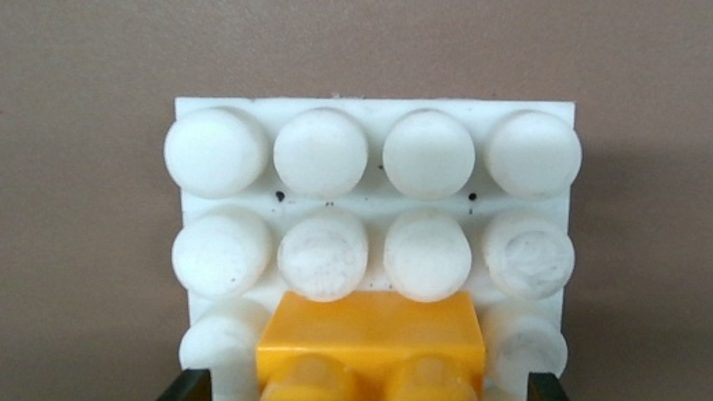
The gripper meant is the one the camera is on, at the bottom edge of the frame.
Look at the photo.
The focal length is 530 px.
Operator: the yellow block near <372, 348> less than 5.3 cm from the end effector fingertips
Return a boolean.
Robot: True
